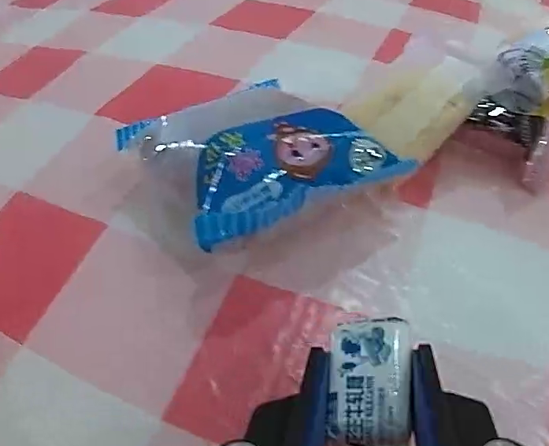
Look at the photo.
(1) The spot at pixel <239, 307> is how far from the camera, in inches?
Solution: 6.1 inches
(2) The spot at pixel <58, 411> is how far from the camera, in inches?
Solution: 5.1 inches
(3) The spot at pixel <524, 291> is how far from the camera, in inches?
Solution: 6.2 inches
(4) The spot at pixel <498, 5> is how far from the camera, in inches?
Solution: 14.6 inches
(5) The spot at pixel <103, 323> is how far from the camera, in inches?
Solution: 5.9 inches
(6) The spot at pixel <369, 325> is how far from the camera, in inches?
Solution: 4.7 inches
